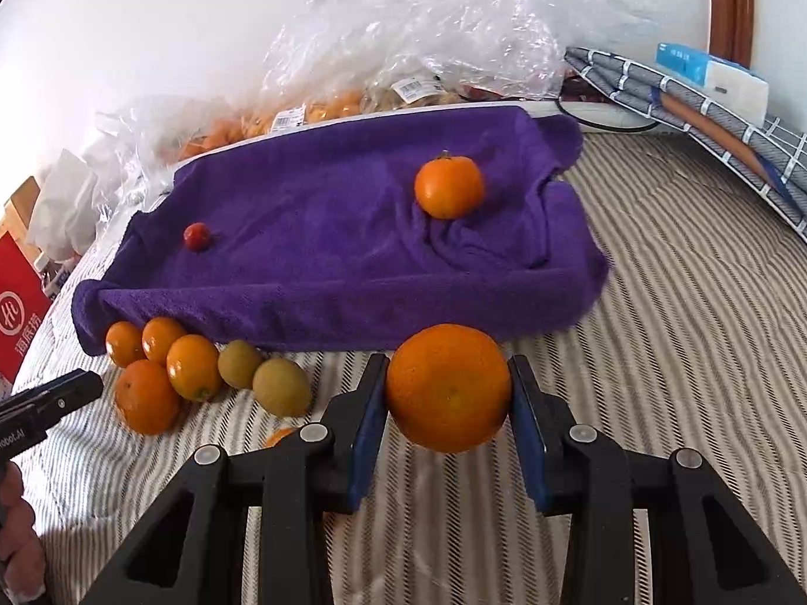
Q1. Approaching the small red fruit @ (x=197, y=237) to sweep it apart from the orange @ (x=449, y=375): come at it from the left or right, in camera terms?
A1. right

Q2. If someone behind the camera can't find the small red fruit @ (x=197, y=237), should I say check to the right or left of the orange @ (x=449, y=375)?
A2. left

Q3. If an editor dragged the two together until they overlapped, respecting occlusion by depth, which of the orange @ (x=449, y=375) or the small red fruit @ (x=197, y=237) would stay fully visible?
A3. the orange

